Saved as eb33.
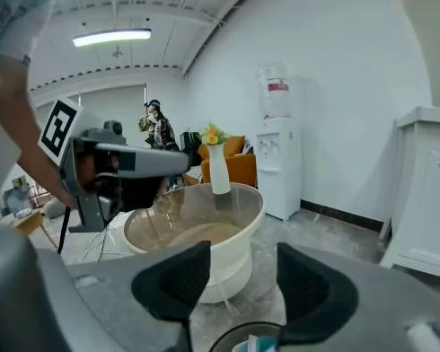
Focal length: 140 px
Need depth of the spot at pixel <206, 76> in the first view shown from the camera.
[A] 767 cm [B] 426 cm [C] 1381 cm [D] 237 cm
D
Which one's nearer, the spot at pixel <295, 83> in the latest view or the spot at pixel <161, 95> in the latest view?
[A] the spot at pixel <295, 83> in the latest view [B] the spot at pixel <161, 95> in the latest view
A
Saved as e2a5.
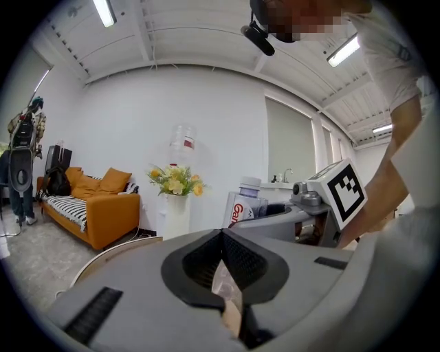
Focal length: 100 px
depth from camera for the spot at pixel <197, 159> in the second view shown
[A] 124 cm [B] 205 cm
A
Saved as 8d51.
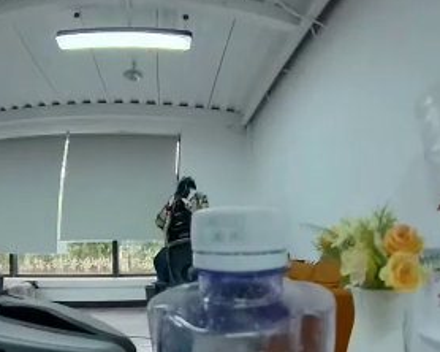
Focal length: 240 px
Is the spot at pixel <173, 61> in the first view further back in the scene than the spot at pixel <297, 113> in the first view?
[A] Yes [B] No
A
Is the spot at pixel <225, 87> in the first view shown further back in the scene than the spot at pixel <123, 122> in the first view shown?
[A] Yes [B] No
B
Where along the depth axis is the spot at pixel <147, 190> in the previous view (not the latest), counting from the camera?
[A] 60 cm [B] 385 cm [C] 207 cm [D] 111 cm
D
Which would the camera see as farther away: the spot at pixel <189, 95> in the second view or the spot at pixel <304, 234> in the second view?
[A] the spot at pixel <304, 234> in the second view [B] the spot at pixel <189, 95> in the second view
B
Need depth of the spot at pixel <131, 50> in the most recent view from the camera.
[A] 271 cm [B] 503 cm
A
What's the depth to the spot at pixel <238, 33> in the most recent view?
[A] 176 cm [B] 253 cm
B
